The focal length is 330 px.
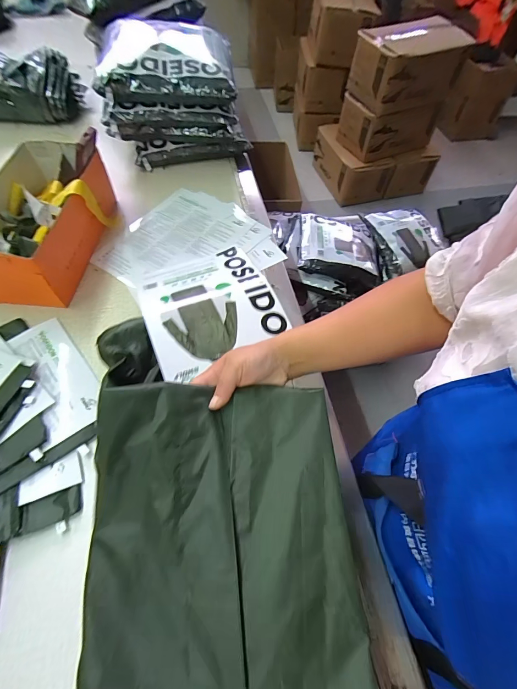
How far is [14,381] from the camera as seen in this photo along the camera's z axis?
47.2 centimetres

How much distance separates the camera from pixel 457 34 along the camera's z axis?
1.945 metres

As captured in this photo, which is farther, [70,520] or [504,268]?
[70,520]

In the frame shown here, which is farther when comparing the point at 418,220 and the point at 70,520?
the point at 418,220

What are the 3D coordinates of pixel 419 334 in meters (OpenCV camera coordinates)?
(0.178, -0.011, 0.362)

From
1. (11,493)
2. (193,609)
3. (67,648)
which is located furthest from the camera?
(11,493)

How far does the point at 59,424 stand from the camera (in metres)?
0.459

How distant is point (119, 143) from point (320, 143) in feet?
6.862

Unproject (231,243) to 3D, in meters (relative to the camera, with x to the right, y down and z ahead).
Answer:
(-0.055, -0.205, 0.665)

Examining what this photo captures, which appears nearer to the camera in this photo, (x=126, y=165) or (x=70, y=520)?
(x=70, y=520)

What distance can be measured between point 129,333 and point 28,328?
19.8cm

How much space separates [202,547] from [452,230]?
253.6 centimetres

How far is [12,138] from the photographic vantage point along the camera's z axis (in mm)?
834

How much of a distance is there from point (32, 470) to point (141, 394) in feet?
0.707

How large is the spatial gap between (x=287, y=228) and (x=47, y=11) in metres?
1.201

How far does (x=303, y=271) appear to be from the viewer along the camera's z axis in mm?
1020

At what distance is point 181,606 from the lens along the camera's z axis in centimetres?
27.6

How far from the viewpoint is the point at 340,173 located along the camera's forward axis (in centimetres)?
222.6

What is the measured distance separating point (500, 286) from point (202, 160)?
806 millimetres

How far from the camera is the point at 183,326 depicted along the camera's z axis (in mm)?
492

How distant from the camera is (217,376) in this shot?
0.381 m

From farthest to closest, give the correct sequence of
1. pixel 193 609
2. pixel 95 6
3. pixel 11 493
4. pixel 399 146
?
pixel 399 146
pixel 95 6
pixel 11 493
pixel 193 609

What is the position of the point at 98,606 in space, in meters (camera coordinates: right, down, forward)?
(-0.135, 0.220, 0.275)
